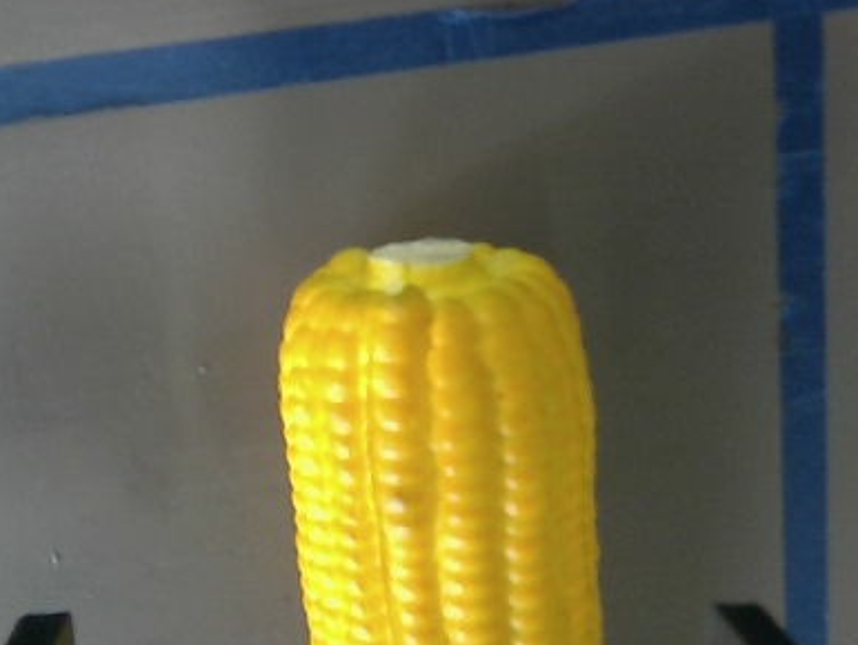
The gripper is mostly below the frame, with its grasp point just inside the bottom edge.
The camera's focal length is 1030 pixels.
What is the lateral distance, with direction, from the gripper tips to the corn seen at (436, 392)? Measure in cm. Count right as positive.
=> 0.7
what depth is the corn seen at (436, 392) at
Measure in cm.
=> 14.6
